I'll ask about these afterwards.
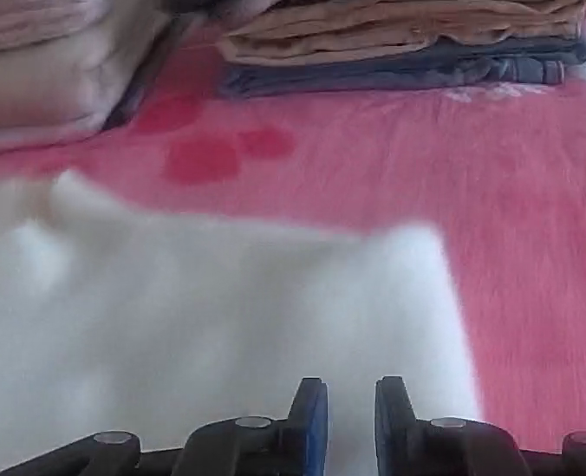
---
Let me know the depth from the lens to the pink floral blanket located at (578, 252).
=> 25.1 cm
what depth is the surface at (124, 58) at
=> 41.1 cm
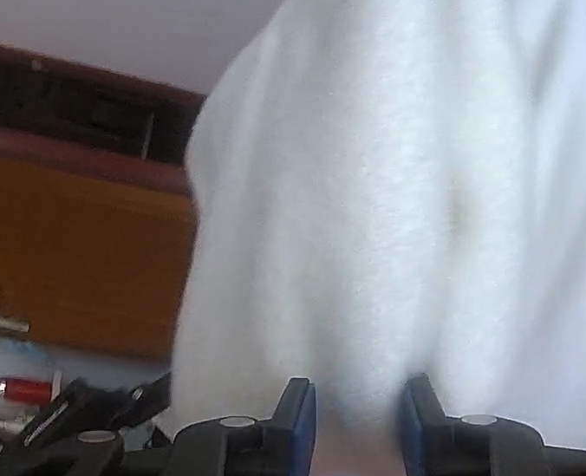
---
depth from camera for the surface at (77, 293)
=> 206.9 cm
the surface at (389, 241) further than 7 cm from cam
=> yes
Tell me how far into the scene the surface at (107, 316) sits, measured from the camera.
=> 206.4 cm
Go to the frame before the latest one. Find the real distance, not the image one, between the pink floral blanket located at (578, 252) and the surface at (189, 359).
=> 16.2 cm
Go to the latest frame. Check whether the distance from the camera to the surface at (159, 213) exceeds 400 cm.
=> no
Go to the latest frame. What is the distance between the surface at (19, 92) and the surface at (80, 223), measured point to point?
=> 56.6 cm
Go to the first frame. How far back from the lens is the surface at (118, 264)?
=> 26.7 cm
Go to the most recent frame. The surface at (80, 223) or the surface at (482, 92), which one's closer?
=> the surface at (482, 92)
